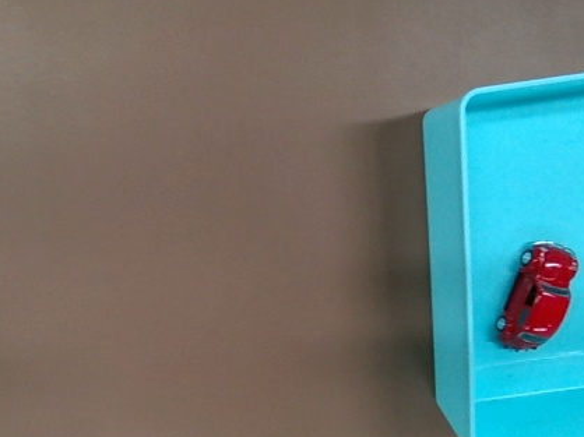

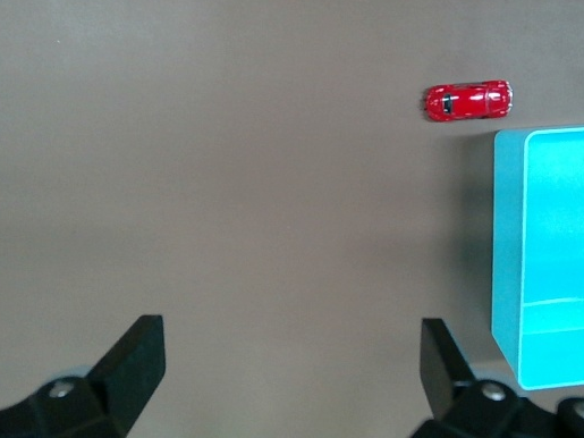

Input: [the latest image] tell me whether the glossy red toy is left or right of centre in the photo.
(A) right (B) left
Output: A
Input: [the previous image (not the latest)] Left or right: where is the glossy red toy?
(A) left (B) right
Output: B
